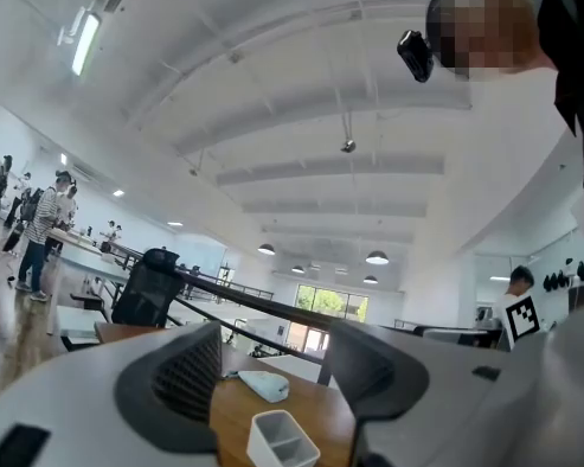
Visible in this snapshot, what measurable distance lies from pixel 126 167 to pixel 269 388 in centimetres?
429.0

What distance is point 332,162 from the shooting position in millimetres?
3507

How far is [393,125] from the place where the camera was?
2.33 metres

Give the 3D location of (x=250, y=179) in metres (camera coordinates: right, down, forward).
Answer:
(-1.008, -1.340, 4.211)

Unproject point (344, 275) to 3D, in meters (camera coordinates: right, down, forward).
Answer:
(1.690, 1.348, 5.607)

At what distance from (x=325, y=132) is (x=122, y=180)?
3.97 m

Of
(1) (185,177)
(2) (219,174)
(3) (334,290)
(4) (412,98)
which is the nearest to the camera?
(4) (412,98)

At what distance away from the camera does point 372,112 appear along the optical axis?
2074 millimetres

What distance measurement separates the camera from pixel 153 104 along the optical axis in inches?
80.63

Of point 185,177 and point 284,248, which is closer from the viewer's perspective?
point 185,177

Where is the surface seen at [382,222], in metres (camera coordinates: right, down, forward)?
(2.458, -0.307, 4.654)

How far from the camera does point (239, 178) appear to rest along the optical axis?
14.244 feet

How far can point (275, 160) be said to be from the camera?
3.70 metres

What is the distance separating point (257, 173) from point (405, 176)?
10.662ft

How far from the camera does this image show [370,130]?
256.1cm

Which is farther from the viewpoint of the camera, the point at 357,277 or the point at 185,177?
the point at 357,277

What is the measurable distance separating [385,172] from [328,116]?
5.208 feet

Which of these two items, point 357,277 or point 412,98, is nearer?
point 412,98

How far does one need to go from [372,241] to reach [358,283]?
1.44 meters

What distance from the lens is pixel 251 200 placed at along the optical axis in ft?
17.50

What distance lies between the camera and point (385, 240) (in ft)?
16.10

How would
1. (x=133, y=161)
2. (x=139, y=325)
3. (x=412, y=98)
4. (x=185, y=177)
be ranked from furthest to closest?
(x=185, y=177)
(x=133, y=161)
(x=412, y=98)
(x=139, y=325)

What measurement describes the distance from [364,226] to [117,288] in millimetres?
5627
